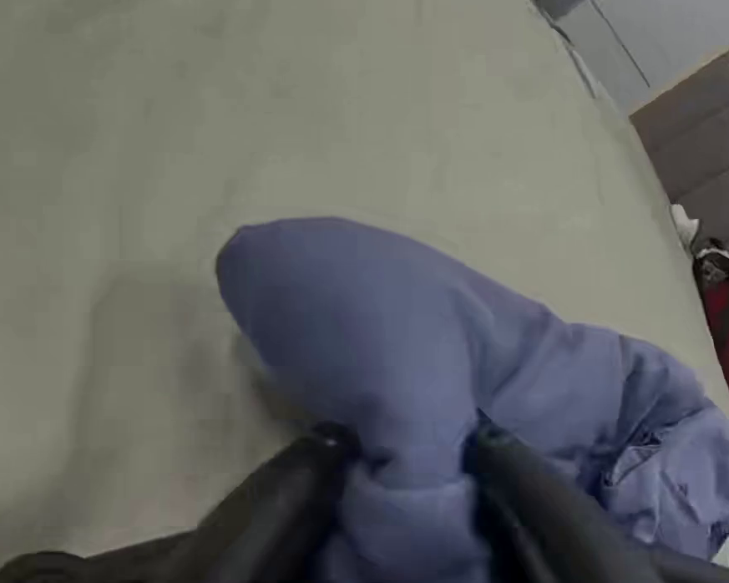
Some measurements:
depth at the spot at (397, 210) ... 27.5 cm.
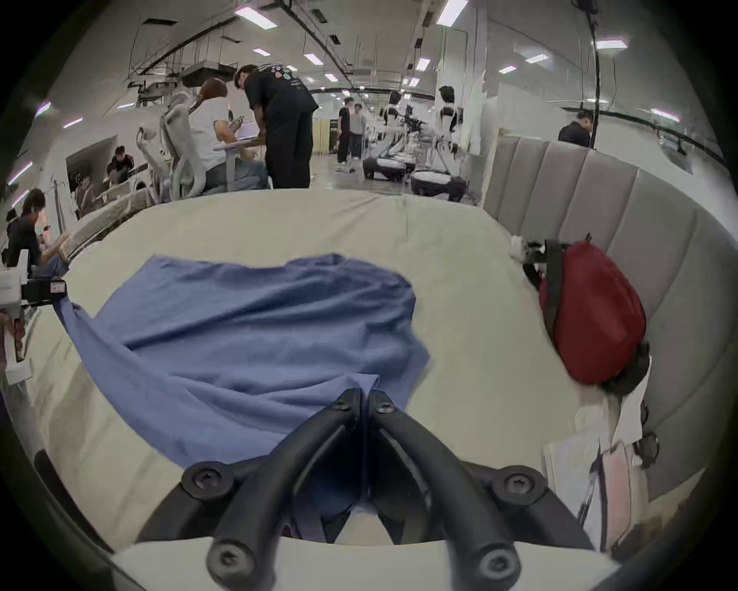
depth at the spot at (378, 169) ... 314.6 cm.
